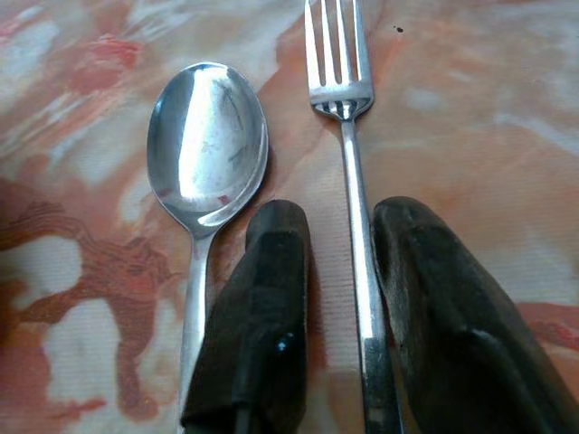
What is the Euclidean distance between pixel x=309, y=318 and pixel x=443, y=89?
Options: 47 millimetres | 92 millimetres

92 millimetres

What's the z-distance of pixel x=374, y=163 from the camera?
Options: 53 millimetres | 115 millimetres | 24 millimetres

115 millimetres

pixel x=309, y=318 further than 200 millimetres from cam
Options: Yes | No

No

